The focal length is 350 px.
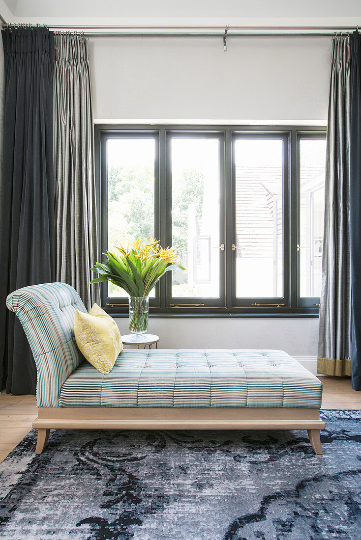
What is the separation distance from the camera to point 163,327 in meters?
3.03

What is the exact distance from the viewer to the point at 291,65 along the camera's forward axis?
2.98 m

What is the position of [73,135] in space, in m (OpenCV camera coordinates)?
(-0.89, -1.11, 2.89)

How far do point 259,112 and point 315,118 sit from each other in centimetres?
49

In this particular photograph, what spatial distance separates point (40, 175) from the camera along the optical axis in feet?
9.20

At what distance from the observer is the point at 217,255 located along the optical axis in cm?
318

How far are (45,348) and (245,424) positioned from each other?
1.08m

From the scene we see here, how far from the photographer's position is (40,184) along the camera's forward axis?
2.79 metres

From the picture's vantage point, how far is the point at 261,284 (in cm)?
319

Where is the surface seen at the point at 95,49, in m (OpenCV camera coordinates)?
(-0.72, -1.87, 2.96)

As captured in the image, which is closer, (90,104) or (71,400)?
(71,400)

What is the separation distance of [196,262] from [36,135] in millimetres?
1681

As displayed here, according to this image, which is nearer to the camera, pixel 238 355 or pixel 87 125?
pixel 238 355

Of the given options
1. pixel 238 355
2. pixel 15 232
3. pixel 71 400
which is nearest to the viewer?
pixel 71 400

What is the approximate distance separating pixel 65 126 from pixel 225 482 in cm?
277

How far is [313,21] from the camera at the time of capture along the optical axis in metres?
2.89

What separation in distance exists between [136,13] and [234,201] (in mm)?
1736

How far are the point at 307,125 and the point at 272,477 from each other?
2811 mm

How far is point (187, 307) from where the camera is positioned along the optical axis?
3141 mm

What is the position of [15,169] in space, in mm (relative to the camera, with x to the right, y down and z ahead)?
(-1308, -799, 2762)

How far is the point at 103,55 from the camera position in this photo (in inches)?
116

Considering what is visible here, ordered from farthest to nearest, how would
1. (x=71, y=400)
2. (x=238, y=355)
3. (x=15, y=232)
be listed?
1. (x=15, y=232)
2. (x=238, y=355)
3. (x=71, y=400)

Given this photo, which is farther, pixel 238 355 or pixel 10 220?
pixel 10 220
